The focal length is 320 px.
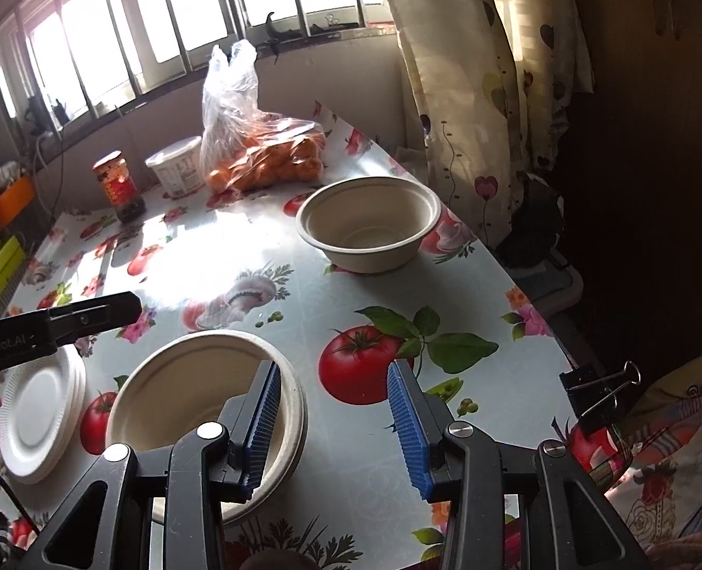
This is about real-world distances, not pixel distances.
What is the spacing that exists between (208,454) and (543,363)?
22.2cm

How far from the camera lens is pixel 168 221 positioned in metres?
0.47

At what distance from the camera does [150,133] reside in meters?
0.61

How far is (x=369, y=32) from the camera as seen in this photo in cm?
58.8

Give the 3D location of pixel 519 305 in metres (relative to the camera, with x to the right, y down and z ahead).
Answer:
(0.138, 0.017, 0.237)

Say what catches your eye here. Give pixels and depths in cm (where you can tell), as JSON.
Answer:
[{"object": "white tub", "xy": [178, 168], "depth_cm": 49.5}, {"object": "curtain", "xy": [479, 61], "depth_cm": 38.6}, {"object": "binder clip", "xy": [599, 396]}, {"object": "red-lidded jar", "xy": [120, 186], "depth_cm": 47.2}]

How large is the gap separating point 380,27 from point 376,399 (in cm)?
79.1

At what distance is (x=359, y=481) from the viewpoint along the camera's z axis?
0.17 metres

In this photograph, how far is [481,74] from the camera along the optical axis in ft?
1.30

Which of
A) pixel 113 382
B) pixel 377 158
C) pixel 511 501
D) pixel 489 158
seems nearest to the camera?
pixel 511 501

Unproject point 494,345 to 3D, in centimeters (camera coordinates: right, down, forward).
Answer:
(10.8, 4.5, 22.1)

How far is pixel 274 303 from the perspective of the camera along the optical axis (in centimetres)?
29.1

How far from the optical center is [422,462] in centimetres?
7.4

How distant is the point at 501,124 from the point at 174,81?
70.1 centimetres

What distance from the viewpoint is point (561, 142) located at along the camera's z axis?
0.71 metres

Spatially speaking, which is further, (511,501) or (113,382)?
(113,382)

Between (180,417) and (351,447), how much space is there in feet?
0.40

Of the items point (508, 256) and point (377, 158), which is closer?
point (377, 158)
